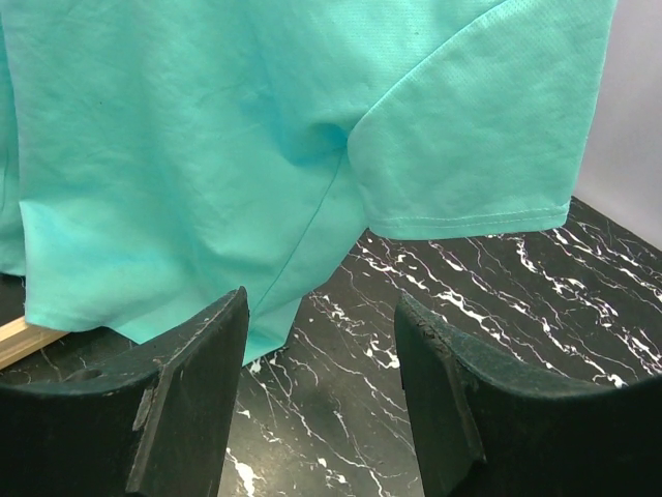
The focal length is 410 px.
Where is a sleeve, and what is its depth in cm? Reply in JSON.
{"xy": [470, 149], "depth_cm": 21.6}
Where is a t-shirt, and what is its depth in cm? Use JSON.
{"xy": [199, 149], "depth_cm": 30.6}
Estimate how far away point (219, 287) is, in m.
0.378
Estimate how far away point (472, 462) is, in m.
0.070
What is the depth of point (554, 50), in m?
0.184
